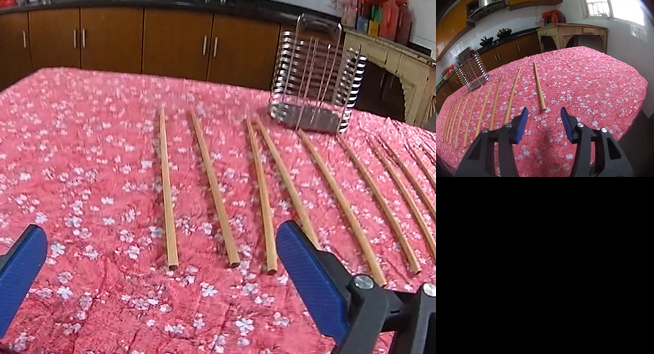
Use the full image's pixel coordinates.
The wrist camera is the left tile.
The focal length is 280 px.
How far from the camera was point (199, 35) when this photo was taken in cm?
133.9

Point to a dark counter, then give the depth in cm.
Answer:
(118, 0), 119.4 cm

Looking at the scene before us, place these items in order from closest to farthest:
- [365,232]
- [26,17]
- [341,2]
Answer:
1. [365,232]
2. [26,17]
3. [341,2]

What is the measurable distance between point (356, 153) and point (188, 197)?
27.4cm

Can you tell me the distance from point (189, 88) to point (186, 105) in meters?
0.082

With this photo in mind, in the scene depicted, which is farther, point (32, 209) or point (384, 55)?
point (384, 55)

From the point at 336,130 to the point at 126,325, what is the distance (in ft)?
1.287

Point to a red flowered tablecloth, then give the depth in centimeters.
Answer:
(28,178), 21.5 centimeters

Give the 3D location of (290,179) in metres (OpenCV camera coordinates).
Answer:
(0.076, 0.004, 0.283)

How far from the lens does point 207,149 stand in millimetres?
313

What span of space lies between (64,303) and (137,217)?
0.298ft

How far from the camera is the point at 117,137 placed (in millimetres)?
300

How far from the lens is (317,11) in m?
1.736

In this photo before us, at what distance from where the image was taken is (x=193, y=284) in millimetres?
173

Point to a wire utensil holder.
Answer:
(316, 82)

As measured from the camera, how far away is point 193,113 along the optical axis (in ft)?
1.255

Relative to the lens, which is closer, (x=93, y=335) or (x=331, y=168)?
(x=93, y=335)

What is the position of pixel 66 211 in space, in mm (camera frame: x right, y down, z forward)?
(-119, 31, 196)

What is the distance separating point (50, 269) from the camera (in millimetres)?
152

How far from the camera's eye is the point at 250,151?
0.328m
